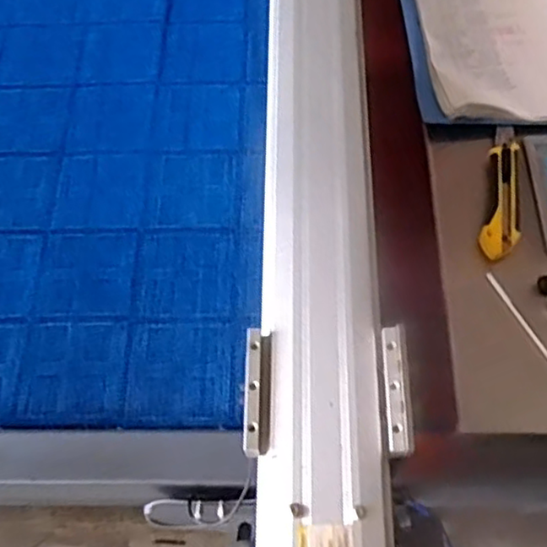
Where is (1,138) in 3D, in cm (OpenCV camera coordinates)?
(-31.4, -15.5, 75.5)

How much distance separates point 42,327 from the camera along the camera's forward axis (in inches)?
25.19

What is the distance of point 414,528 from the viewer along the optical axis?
0.499 metres

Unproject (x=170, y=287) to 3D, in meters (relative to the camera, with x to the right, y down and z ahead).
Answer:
(-0.102, 0.014, 0.652)

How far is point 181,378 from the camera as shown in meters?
0.611

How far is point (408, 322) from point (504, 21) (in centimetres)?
39.8

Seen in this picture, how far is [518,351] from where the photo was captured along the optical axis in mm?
600

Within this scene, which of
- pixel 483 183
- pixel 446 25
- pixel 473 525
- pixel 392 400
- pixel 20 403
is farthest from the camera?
pixel 473 525

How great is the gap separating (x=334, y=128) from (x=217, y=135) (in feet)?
0.676

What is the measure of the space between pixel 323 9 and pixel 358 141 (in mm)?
153

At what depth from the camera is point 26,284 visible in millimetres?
665

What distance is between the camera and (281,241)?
1.761 feet

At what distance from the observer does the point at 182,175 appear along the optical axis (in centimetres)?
71.5

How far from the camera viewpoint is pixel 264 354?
0.483m

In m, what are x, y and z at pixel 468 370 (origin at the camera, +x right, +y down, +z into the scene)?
(0.177, 0.088, 0.595)

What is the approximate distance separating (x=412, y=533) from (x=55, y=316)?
15.15 inches

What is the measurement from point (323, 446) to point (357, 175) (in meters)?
0.232

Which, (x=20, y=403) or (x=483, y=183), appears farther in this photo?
(x=483, y=183)

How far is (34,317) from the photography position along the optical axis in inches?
25.46

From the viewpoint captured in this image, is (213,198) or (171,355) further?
(213,198)

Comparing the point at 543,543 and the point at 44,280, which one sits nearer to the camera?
the point at 44,280

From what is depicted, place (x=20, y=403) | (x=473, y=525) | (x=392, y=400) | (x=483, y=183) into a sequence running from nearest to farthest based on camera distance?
(x=392, y=400), (x=20, y=403), (x=483, y=183), (x=473, y=525)

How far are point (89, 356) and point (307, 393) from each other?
0.827 ft
